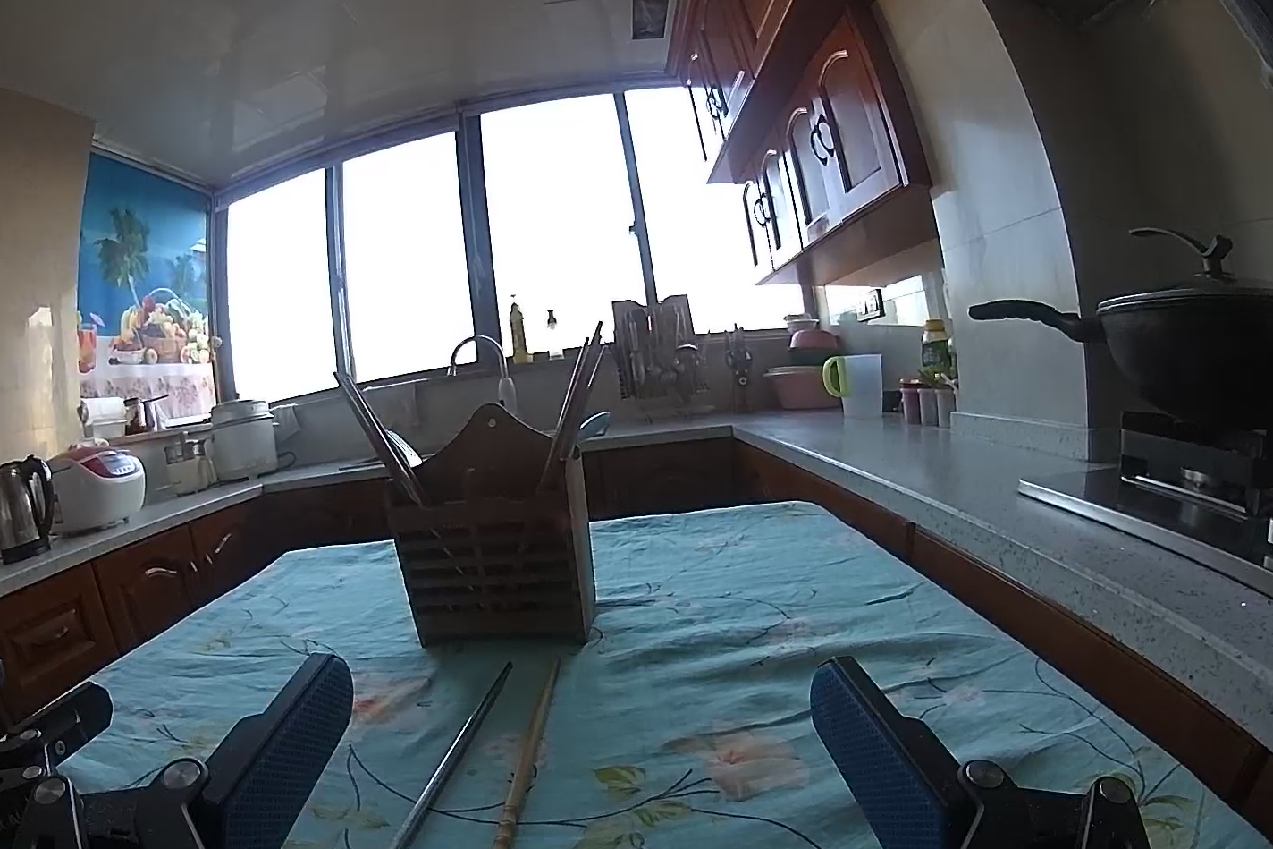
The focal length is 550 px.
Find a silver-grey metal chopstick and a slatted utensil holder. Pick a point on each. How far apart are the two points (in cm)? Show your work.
Silver-grey metal chopstick: pixel (405, 834), depth ≈ 20.8 cm
Slatted utensil holder: pixel (494, 559), depth ≈ 40.4 cm
Gap in the image plane ≈ 10.8 cm
Depth gap = 40.4 − 20.8 = 19.6 cm
Distance = √(gap in the image plane² + depth gap²) = √(10.8² + 19.6²) = 22.4 cm
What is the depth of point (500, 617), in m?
0.414
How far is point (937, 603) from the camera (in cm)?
35.5
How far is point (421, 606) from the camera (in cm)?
42.4
